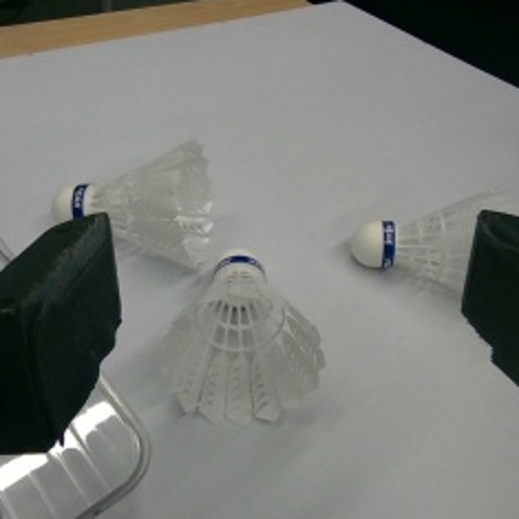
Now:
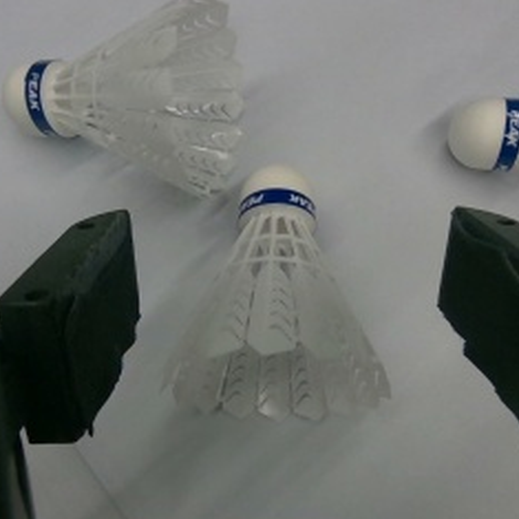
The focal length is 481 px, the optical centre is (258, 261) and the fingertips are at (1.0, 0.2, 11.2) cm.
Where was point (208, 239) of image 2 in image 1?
[188, 302]
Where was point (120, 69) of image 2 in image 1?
[138, 194]
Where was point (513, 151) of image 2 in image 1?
[391, 249]
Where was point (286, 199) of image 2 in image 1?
[246, 261]
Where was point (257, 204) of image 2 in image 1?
[226, 264]
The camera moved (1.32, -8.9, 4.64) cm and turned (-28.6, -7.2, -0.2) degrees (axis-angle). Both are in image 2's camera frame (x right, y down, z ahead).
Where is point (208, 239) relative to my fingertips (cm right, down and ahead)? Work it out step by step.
Match in image 1: (188, 302)
Lens distortion: small
With the camera's turn undone = (188, 302) rotated by (28.6, 7.2, 0.2) degrees = (247, 50)
Shift in y = 50 - 239 = -189 px
Pixels from centre = 50 - 261 = -211 px
Depth = (focal length * move down - pixels from centre * move ahead) / shift = (481 * (-8.9) - (-211) * 4.64) / (-189) = (-4280.9 - (-979.04)) / (-189) = -3301.86 / (-189) = 17.5 cm
Right of the camera = (x - centre x) * depth / focal length = (208 - 258) * 17.5 / 481 = -1.8 cm
Down from the camera = (y - centre y) * depth / focal length = (239 - 261) * 17.5 / 481 = -0.8 cm
From the fingertips = (right, down, depth) - fingertips = (-1.8, -0.8, 17.5) - (1.0, 0.2, 11.2) = (-2.8, -1.0, 6.3) cm
Between the fingers? no
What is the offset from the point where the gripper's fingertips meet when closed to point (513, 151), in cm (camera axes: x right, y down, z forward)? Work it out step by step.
Match in image 1: (391, 249)
Lens distortion: small
With the camera's turn undone = (391, 249) rotated by (28.6, 7.2, 0.2) degrees = (488, -24)
Shift in y = -24 - 151 = -175 px
Pixels from centre = -24 - 261 = -285 px
Depth = (focal length * move down - pixels from centre * move ahead) / shift = (481 * (-8.9) - (-285) * 4.64) / (-175) = (-4280.9 - (-1322.4)) / (-175) = -2958.5 / (-175) = 16.9 cm
Right of the camera = (x - centre x) * depth / focal length = (513 - 258) * 16.9 / 481 = 9.0 cm
Down from the camera = (y - centre y) * depth / focal length = (151 - 261) * 16.9 / 481 = -3.9 cm
From the fingertips = (right, down, depth) - fingertips = (9.0, -3.9, 16.9) - (1.0, 0.2, 11.2) = (8.0, -4.1, 5.7) cm
Between the fingers? no
